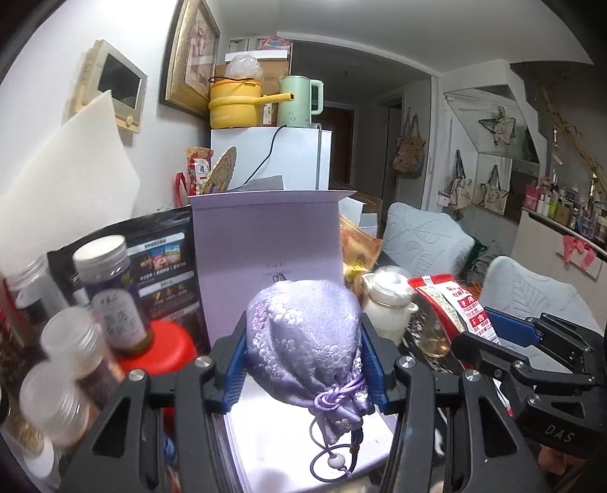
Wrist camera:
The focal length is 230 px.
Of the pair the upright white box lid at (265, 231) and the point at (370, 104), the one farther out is the point at (370, 104).
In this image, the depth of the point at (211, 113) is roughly 0.78 m.
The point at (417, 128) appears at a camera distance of 1.82 m.
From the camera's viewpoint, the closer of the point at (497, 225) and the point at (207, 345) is the point at (207, 345).
